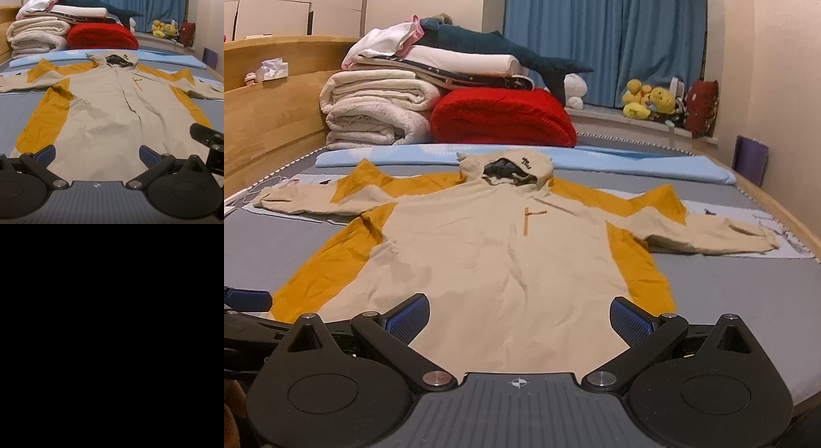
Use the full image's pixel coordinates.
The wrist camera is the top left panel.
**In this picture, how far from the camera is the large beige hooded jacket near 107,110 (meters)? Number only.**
0.36

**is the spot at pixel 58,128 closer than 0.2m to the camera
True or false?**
False

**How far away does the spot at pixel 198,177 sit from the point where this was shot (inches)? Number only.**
2

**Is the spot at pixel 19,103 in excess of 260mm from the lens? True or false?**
True

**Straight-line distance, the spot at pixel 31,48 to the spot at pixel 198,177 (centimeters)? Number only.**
124

